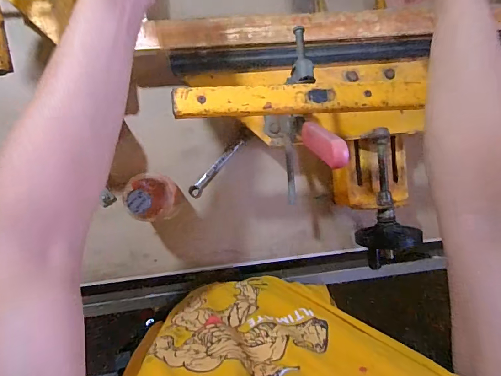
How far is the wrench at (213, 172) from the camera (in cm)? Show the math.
Edges: (244, 141), (190, 196)
Real size parallel to the image plane ≈ 12.8 cm
Size in pixels = sqrt((244 - 190)^2 + (196 - 141)^2) = 77 px
Focal length ≈ 360 px
Distance = focal length * real size / size in pixels = 360 * 12.8 / 77 = 59.8 cm
